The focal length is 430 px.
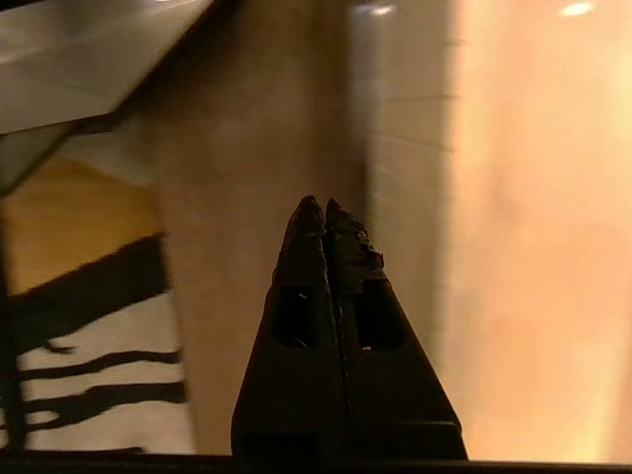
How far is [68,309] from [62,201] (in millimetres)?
161

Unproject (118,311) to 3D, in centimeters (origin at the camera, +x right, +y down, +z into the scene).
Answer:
(-29.3, 10.9, 60.3)

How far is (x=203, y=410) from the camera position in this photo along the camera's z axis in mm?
670

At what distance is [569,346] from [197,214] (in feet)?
1.482

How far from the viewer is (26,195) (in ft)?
1.797

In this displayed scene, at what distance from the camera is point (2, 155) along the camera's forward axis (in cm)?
34.4

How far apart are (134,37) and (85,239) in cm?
35.0

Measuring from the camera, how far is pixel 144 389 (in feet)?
2.110

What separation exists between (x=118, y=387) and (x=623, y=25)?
0.716m

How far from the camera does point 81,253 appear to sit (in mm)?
572

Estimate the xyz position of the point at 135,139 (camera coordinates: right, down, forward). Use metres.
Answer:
(-0.241, -0.129, 0.546)

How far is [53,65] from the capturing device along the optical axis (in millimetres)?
320

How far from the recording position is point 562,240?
31.9cm

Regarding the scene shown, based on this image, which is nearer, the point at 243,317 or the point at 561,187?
the point at 561,187

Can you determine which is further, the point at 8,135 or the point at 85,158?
the point at 85,158

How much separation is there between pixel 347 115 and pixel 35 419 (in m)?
0.665

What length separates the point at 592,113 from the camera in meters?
0.296

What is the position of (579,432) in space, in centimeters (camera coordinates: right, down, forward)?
(21.9, 16.4, 37.0)

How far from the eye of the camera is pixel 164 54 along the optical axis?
325 millimetres

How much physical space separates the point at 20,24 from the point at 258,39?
28.7 cm

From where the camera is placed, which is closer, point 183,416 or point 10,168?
point 10,168
